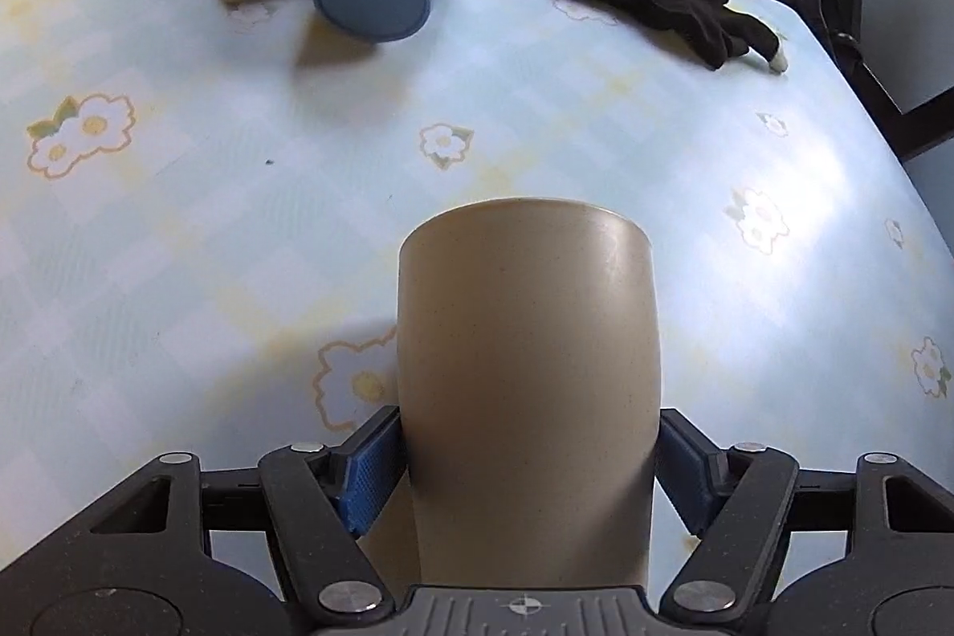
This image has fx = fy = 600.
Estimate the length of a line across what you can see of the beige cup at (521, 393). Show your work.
Actual span ≈ 5.5 cm
Edge pixels: (400, 396), (659, 390)
Apparent span = √((659 − 400)² + (396 − 390)²) = 259 px
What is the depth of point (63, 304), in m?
0.139
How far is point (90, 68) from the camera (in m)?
0.180
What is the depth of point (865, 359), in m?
0.267
